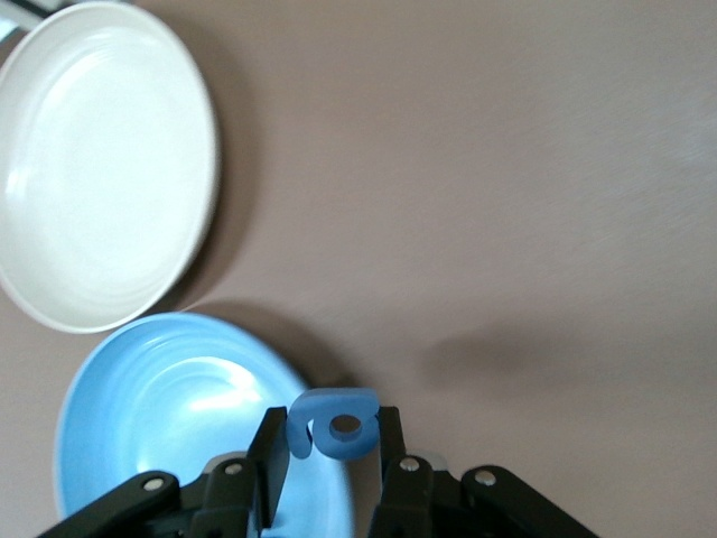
the spot at (654, 448) camera range (inches)	7.1
the spot at (567, 26) camera depth (inches)	7.5
line length the spot at (513, 109) to the spot at (654, 448) (inches)	6.3
